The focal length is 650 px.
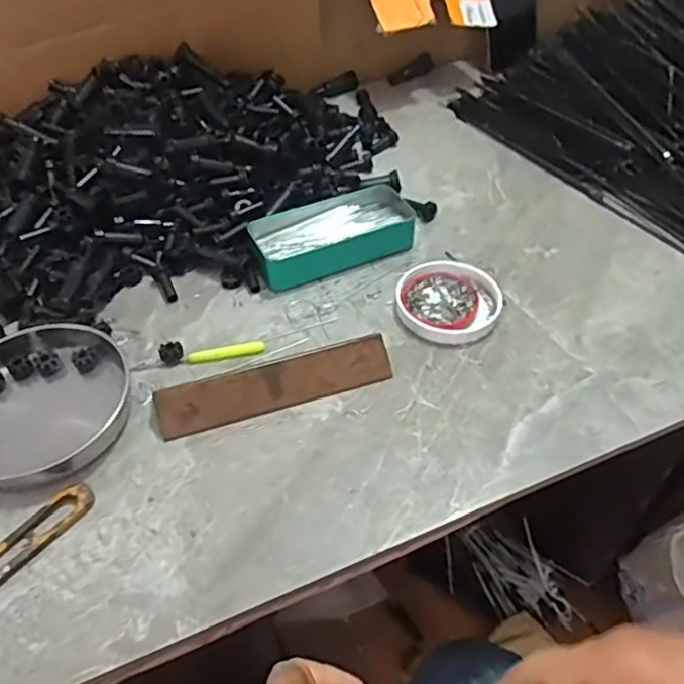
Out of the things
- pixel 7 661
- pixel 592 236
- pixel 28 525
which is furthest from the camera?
pixel 592 236

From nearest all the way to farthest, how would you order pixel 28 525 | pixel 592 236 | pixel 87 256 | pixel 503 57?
pixel 28 525
pixel 87 256
pixel 592 236
pixel 503 57

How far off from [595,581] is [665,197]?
2.203 feet

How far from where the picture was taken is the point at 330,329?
56.3cm

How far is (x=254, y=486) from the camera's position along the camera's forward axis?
455mm

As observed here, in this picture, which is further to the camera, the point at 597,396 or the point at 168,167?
the point at 168,167

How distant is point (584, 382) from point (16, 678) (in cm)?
44.0

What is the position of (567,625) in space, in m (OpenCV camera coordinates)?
(0.391, 0.493, 1.143)

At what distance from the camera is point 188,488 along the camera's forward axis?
0.46 meters

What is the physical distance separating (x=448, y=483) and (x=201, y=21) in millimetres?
621

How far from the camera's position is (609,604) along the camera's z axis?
1131 millimetres

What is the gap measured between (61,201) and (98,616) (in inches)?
16.39

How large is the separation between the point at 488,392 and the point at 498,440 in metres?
0.05

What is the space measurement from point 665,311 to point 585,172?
0.21 meters

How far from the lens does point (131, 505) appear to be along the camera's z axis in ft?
1.46

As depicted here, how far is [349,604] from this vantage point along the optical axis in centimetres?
117.9

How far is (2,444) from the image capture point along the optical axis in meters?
0.49

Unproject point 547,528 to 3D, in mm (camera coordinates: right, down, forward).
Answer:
(337, 306, 1079)

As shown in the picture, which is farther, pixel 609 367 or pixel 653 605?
pixel 653 605

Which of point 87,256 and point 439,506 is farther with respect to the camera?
point 87,256

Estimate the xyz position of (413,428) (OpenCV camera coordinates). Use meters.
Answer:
(0.053, 0.065, 0.492)

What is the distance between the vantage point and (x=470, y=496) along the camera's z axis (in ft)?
1.48

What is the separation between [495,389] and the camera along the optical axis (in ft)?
1.70
